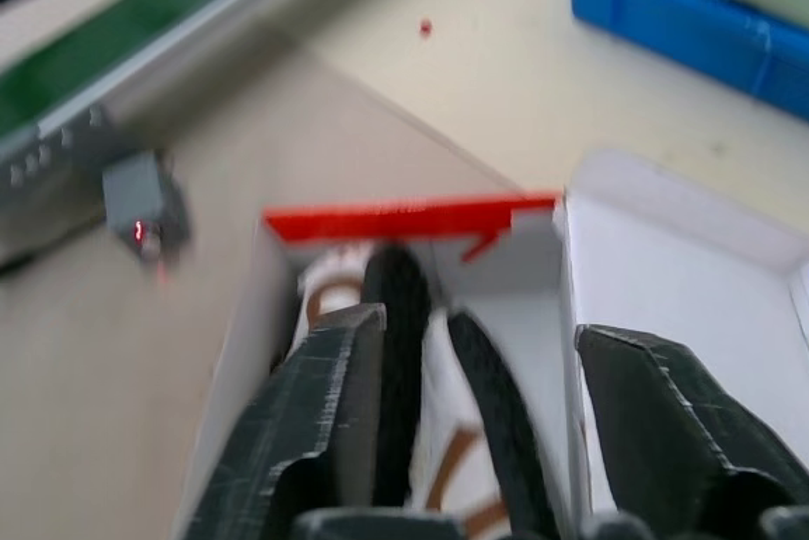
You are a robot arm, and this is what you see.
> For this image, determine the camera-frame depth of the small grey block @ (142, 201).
35 centimeters
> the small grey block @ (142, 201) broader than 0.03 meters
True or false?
true
